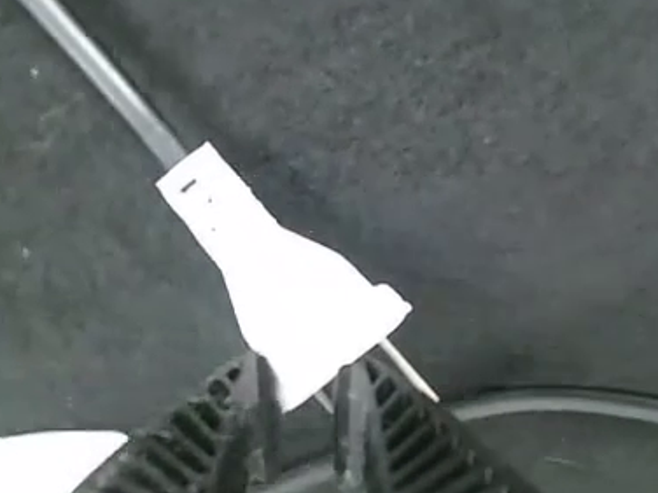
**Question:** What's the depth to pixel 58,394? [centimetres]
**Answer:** The distance between the lens and pixel 58,394 is 14.6 cm.

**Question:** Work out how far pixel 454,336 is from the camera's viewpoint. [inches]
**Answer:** From the lens, pixel 454,336 is about 5.6 in away.

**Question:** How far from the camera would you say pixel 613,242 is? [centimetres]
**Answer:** Pixel 613,242 lies at roughly 13.4 cm from the camera.

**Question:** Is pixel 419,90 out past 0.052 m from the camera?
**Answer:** yes

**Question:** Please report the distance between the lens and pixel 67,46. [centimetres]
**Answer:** Looking through the camera, pixel 67,46 is about 12.1 cm away.

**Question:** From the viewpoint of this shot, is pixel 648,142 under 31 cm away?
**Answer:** yes

